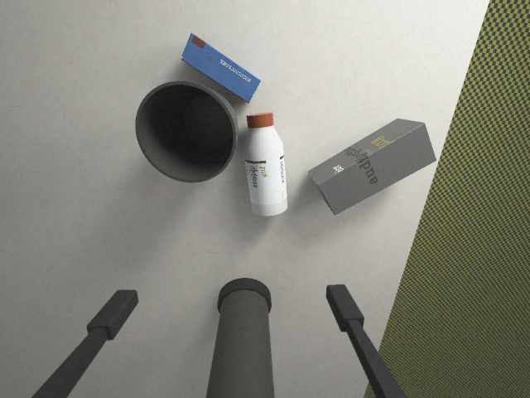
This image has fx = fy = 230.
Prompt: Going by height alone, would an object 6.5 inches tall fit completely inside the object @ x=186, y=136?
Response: no

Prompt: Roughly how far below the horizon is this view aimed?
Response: 66°

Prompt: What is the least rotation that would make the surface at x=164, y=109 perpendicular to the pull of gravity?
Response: 87°

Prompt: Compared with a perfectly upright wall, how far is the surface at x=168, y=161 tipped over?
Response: 1°

